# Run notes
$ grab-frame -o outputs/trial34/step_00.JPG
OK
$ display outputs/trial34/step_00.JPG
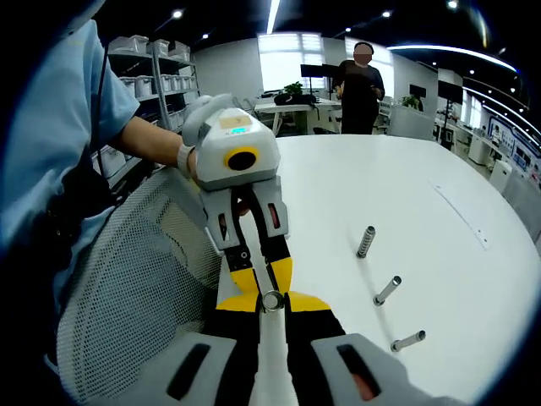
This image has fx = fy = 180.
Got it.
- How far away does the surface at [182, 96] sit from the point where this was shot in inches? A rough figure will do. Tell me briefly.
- Roughly 86 inches.
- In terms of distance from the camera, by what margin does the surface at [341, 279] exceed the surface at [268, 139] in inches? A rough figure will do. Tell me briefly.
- Roughly 4 inches.
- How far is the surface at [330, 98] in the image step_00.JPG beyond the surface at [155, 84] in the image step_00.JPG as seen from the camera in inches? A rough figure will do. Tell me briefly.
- Roughly 82 inches.
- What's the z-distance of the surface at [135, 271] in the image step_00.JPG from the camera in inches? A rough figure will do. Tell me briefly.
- 7 inches, roughly.
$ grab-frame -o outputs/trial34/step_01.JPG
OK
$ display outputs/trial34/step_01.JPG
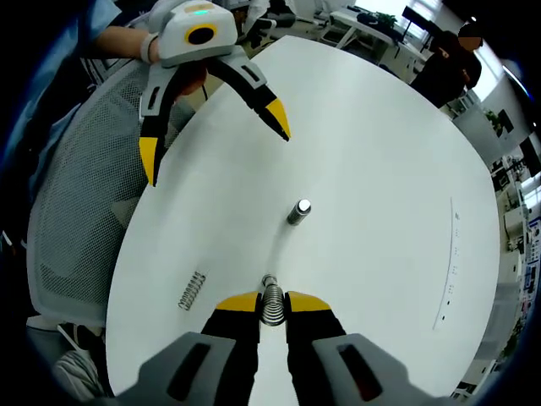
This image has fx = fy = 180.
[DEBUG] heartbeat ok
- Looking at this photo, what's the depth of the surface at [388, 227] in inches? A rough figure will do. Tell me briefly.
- It's about 9 inches away.
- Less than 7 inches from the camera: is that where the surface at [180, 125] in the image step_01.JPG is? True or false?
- False.
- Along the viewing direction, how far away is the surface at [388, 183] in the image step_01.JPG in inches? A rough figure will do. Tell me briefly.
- 10 inches or so.
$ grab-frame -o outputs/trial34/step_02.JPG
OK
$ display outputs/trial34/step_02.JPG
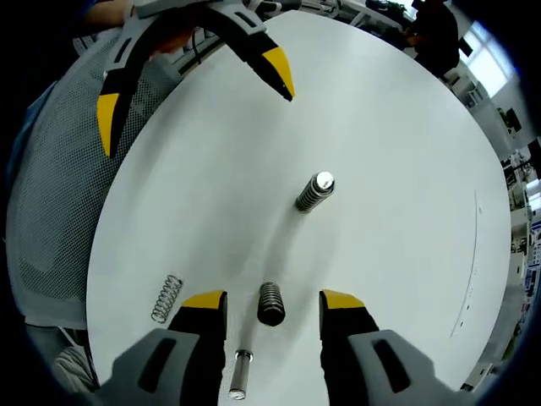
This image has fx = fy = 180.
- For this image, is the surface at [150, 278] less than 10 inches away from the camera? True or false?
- True.
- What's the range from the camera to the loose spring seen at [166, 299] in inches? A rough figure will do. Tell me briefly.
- Looks like 5 inches.
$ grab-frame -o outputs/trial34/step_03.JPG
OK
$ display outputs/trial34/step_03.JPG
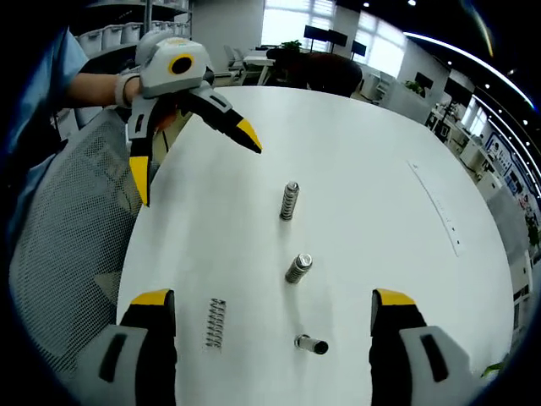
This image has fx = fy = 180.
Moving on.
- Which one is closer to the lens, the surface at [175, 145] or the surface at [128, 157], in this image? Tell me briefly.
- Should be the surface at [128, 157].
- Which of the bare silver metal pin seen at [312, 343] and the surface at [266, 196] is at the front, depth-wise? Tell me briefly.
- The bare silver metal pin seen at [312, 343].
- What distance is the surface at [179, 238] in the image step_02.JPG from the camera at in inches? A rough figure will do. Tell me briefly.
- It's 6 inches away.
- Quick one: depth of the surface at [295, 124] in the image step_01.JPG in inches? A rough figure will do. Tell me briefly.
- Maybe 11 inches.
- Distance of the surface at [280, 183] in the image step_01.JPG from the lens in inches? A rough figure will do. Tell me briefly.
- Approximately 9 inches.
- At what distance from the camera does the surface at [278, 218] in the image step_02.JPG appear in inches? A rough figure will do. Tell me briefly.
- Somewhere near 6 inches.
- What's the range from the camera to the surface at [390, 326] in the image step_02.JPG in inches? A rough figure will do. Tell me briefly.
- 5 inches, roughly.
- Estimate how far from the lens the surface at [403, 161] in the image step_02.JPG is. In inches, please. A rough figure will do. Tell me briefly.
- About 7 inches from the camera.
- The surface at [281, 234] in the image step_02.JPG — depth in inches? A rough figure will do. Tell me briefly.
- About 6 inches.
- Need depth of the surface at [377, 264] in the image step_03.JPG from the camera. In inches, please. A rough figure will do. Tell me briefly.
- Close to 8 inches.
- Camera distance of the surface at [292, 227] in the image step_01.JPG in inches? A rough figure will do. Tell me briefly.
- 9 inches or so.
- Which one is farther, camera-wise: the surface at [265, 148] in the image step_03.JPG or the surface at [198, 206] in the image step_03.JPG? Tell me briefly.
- The surface at [265, 148] in the image step_03.JPG sits farther back.
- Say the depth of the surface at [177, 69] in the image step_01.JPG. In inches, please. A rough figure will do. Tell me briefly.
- The surface at [177, 69] in the image step_01.JPG sits about 5 inches away.
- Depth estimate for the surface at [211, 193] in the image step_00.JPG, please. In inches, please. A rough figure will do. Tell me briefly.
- Roughly 7 inches from the viewpoint.
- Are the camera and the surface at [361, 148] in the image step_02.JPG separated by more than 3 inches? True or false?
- True.
